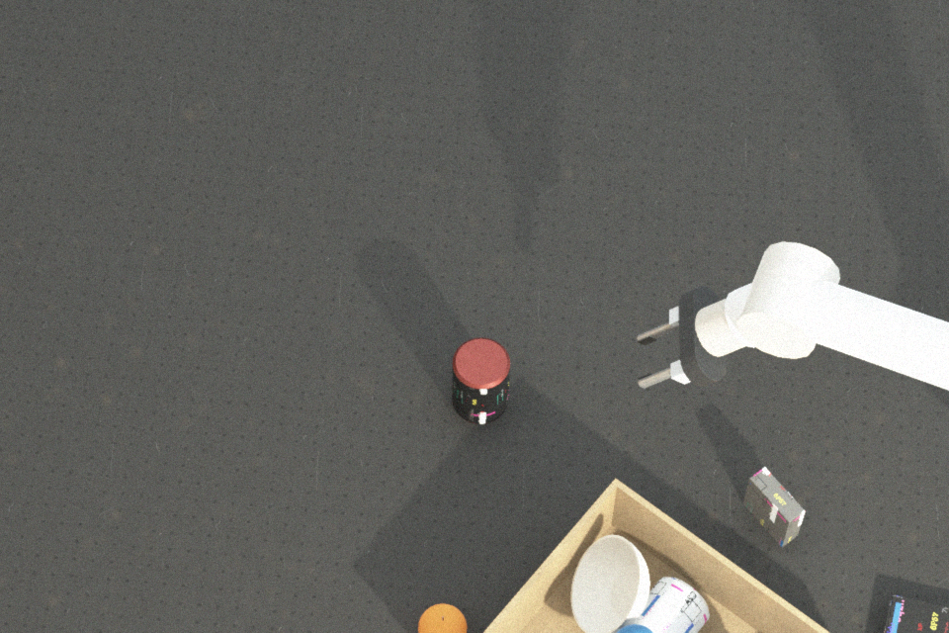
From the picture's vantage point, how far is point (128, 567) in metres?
3.34

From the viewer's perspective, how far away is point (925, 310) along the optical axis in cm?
353.0

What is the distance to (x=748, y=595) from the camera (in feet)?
10.64

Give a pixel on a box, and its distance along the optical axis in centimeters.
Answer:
(773, 506), 330.7 centimeters

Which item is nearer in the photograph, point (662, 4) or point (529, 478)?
point (529, 478)

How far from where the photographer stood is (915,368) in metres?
3.06

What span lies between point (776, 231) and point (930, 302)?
0.23 m

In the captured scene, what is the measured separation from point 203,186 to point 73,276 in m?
0.22

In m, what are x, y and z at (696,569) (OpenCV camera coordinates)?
(0.278, 0.316, 3.291)

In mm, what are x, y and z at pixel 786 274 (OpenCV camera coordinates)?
(371, -50, 3124)

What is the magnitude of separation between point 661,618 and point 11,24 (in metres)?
1.29

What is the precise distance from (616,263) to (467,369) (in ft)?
1.04

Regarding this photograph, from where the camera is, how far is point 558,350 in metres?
3.49

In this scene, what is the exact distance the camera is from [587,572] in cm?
329.0

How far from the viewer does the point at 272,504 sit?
338.2 cm

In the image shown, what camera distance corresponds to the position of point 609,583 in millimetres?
3288

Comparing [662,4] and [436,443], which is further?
[662,4]
